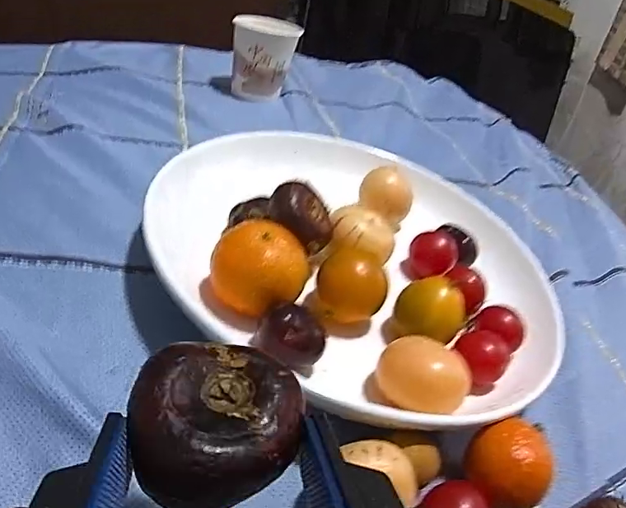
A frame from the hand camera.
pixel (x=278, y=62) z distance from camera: 49.5 centimeters.
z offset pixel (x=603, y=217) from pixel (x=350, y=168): 12.4 centimeters.
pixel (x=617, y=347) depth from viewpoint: 34.6 centimeters.
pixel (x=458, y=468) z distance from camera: 21.9 centimeters.
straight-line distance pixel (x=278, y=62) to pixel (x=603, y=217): 39.3 centimeters.
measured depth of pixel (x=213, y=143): 32.8 centimeters.
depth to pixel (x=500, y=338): 25.2 centimeters.
